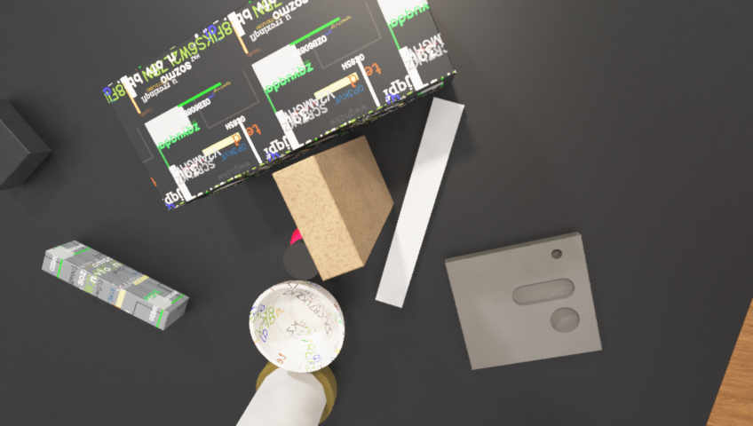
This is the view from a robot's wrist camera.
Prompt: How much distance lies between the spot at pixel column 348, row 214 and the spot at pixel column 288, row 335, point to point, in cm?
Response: approximately 24 centimetres

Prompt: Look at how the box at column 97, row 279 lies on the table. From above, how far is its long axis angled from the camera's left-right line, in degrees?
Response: approximately 25°

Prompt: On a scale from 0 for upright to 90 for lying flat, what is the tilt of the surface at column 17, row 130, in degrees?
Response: approximately 1°

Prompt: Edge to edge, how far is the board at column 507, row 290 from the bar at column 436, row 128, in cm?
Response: approximately 3 centimetres

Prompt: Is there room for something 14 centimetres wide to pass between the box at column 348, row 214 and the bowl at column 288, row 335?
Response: no

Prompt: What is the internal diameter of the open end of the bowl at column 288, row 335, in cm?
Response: approximately 9 centimetres

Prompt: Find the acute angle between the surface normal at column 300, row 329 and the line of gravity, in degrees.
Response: approximately 51°

